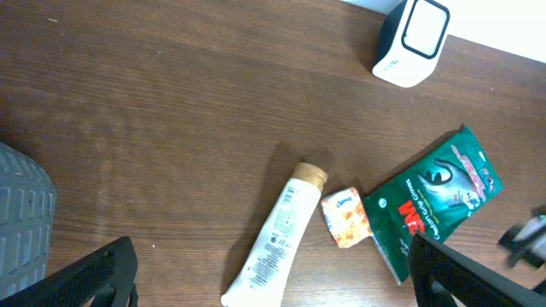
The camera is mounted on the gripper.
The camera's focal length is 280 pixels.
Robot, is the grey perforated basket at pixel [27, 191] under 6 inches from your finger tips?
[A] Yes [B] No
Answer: [B] No
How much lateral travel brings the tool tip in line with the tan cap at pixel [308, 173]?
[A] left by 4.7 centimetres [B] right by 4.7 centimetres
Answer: [B] right by 4.7 centimetres
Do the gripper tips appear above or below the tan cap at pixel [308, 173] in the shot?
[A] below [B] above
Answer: [A] below
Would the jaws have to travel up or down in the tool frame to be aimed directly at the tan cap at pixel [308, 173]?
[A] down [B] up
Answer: [A] down
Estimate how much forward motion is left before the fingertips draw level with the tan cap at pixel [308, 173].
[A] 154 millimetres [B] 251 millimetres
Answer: [B] 251 millimetres
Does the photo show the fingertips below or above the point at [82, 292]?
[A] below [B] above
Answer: [B] above
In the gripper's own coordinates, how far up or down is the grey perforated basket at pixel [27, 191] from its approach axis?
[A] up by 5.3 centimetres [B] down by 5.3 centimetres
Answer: [B] down by 5.3 centimetres
